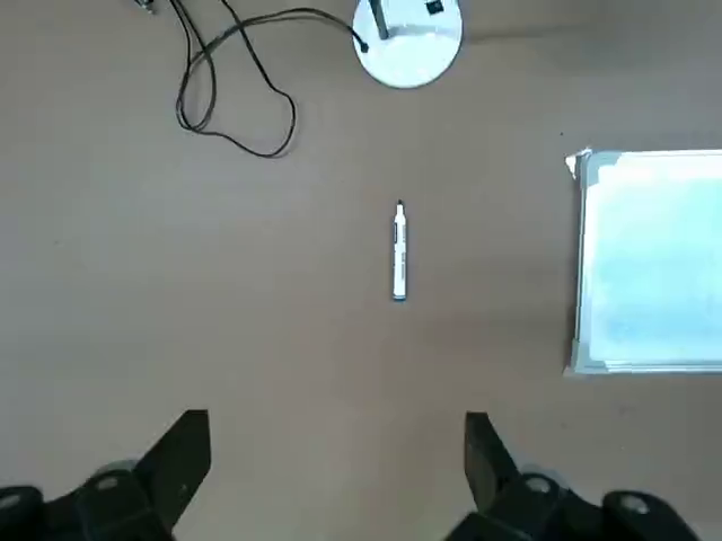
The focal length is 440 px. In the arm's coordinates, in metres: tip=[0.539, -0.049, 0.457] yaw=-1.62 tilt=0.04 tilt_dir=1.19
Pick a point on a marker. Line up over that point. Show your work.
Marker: at (398, 251)
Spot straight below the gripper: (375, 276)
Gap right in the picture: about 0.032 m
Gap up in the picture: about 0.034 m
Picture right, in the arm's axes = (cos(yaw), sin(yaw)) = (cos(-1.62), sin(-1.62)) = (-0.049, -0.999)
Picture up, in the arm's axes = (-sin(yaw), cos(yaw)) = (0.999, -0.049)
Move = gap right * picture right + gap up * picture up = 0.032 * (-0.049, -0.999) + 0.034 * (0.999, -0.049) = (0.032, -0.034) m
Target = tip + move = (0.539, -0.049) + (0.032, -0.034) = (0.571, -0.083) m
Distance to move = sqrt(0.032^2 + (-0.034)^2) = 0.047 m
Lined up before the move (within 0.02 m)? 0.047 >= 0.02, so no
